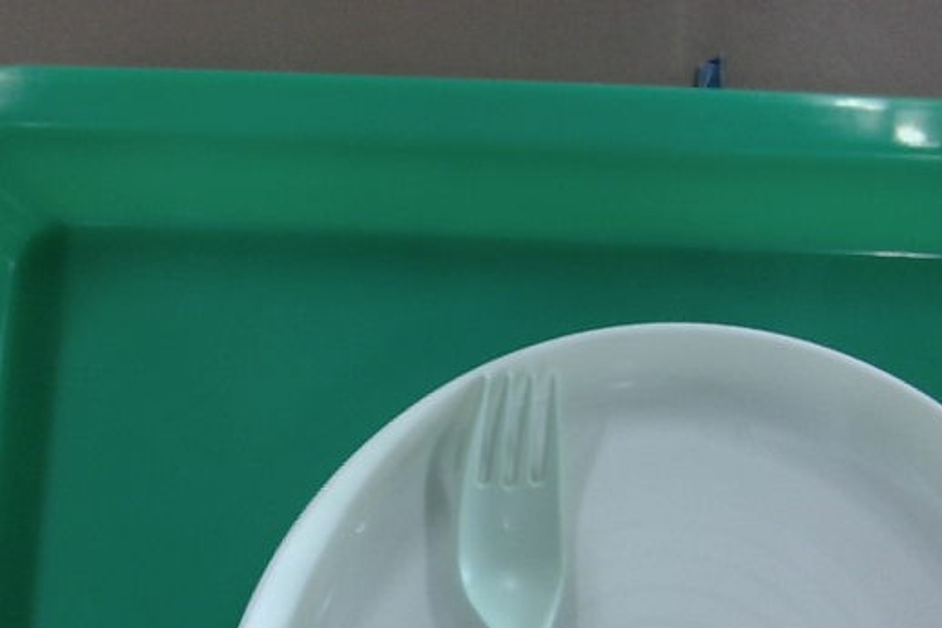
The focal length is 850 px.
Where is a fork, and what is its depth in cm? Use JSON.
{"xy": [512, 556], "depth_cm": 17.5}
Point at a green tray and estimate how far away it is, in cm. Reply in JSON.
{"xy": [168, 284], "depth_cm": 19.2}
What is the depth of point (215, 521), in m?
0.186
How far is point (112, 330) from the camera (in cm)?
19.0
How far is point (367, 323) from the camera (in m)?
0.191
